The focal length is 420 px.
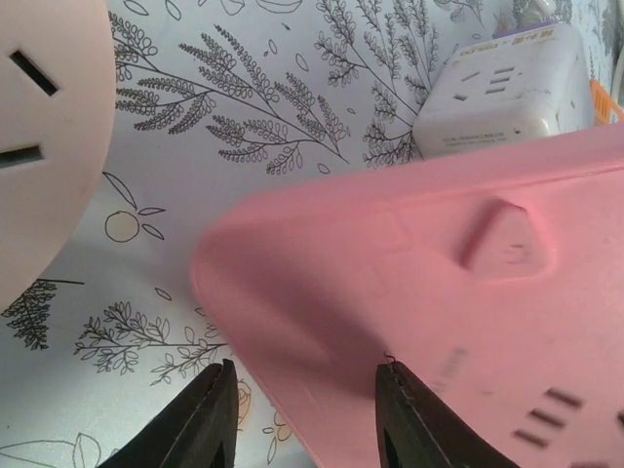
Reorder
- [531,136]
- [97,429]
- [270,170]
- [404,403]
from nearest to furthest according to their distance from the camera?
1. [404,403]
2. [97,429]
3. [270,170]
4. [531,136]

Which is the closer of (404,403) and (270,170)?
(404,403)

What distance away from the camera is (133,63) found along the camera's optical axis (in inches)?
4.05

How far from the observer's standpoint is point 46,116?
66mm

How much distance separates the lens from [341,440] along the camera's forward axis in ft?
0.38

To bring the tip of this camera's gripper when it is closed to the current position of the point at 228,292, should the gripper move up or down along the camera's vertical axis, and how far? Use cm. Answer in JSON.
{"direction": "up", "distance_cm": 2.1}

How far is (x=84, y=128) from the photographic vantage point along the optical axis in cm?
7.0

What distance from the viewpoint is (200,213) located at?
0.12 meters

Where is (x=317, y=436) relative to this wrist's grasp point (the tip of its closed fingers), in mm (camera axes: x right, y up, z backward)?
(3, -22, -21)

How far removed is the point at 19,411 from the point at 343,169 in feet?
0.40

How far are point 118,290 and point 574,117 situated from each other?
182 mm

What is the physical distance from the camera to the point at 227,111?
0.12 meters

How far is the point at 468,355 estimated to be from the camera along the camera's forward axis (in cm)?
9.4

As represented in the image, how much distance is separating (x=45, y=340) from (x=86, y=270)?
1.8cm

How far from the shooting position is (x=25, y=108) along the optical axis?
64 mm

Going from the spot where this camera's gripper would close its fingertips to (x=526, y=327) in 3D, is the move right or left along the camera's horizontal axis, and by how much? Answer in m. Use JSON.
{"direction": "right", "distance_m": 0.045}

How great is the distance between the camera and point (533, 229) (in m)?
0.07

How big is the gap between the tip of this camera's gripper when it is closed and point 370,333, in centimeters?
1.9

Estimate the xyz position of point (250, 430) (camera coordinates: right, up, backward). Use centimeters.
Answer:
(-2.0, -6.4, -13.7)

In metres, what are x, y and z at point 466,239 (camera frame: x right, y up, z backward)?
(0.028, -0.001, -0.077)

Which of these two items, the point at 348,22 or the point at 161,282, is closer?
the point at 161,282

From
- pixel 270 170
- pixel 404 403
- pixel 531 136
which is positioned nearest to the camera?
pixel 404 403

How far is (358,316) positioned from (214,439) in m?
0.04

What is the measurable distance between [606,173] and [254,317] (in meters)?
0.07

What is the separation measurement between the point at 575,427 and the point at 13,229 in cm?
12.6

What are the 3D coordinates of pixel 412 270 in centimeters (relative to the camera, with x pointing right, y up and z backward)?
(2.0, -0.7, -8.4)
